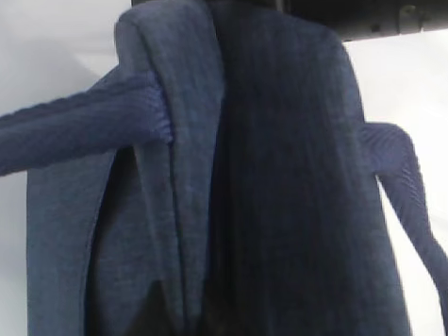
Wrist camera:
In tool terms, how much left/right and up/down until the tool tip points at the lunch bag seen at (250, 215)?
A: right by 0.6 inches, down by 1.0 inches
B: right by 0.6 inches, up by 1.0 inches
B: right by 0.6 inches, up by 1.0 inches
